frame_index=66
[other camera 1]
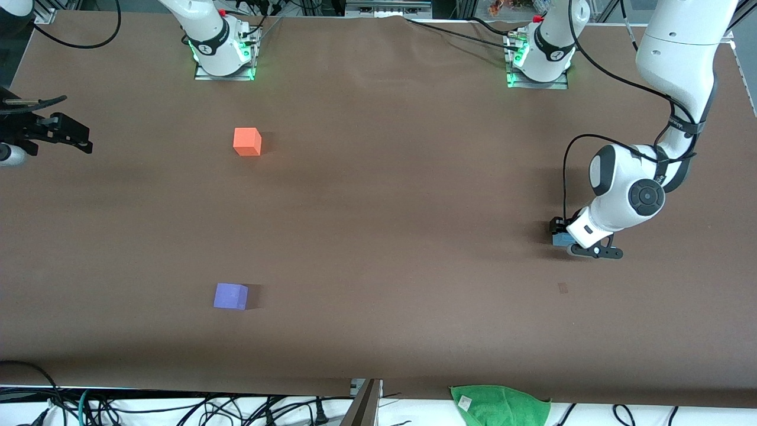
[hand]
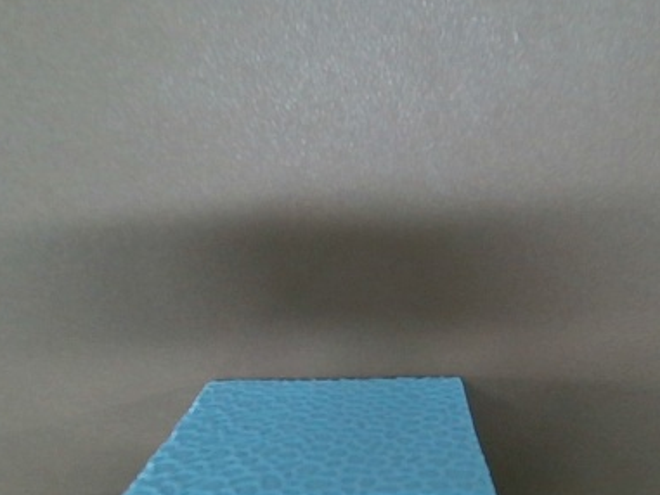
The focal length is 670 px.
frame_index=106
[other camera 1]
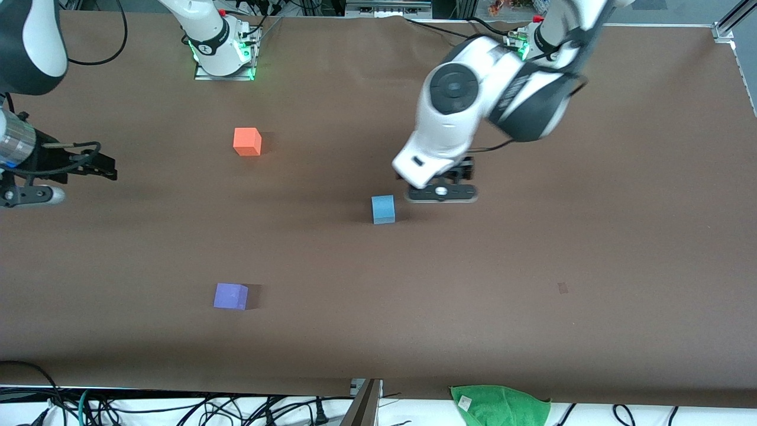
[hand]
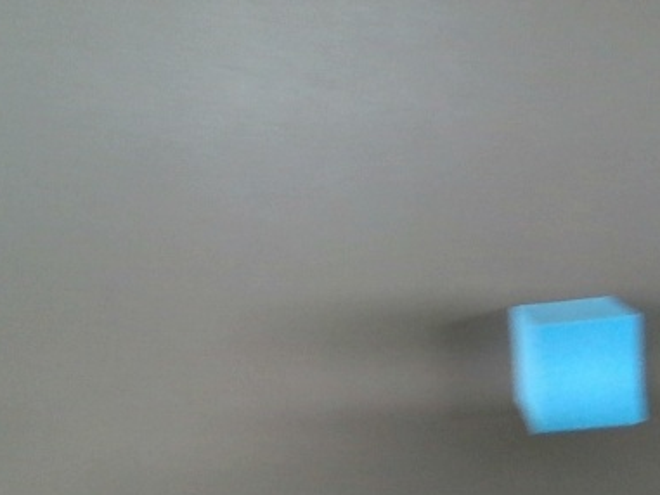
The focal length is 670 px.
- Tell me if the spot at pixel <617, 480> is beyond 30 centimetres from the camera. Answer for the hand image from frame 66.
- No
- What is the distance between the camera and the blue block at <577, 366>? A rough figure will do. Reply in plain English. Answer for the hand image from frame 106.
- Somewhere near 33 centimetres.
